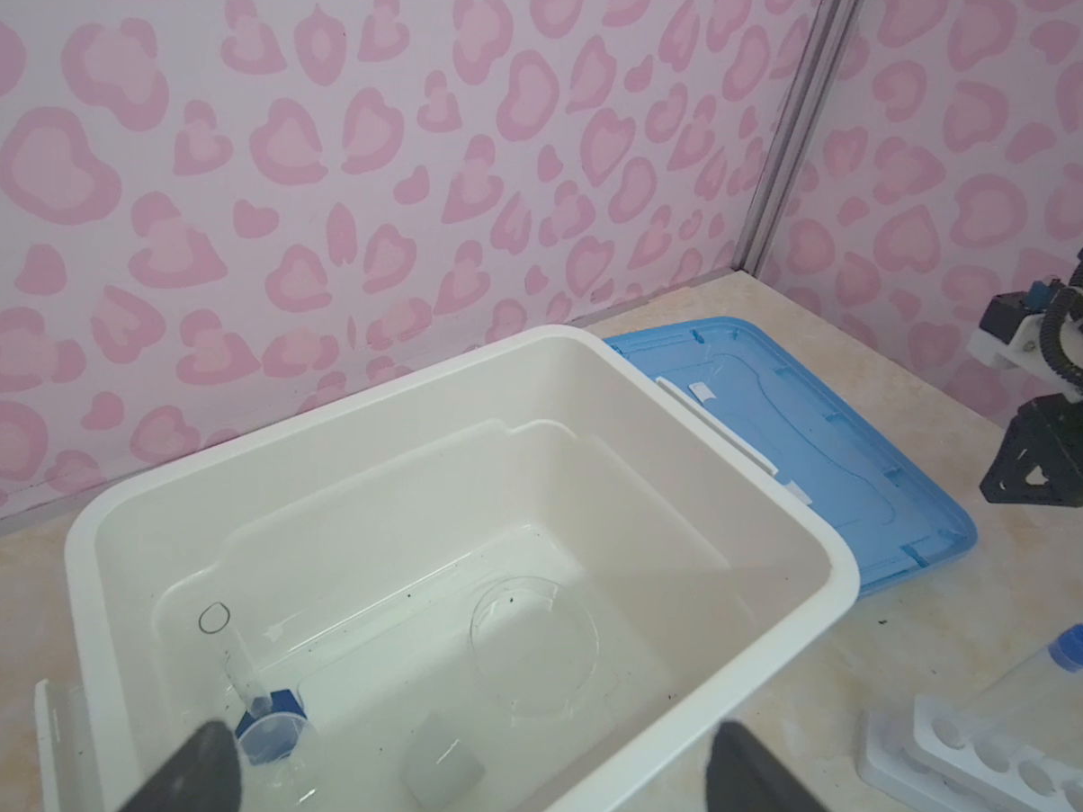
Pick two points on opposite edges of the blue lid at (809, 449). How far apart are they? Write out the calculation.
Physical size ≈ 33.5 cm
Endpoints: (681, 322), (928, 568)
Apparent size = √((928 - 681)² + (568 - 322)²) = 349 px
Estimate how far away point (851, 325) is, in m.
0.80
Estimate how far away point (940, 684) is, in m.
0.43
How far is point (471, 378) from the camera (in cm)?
39.3
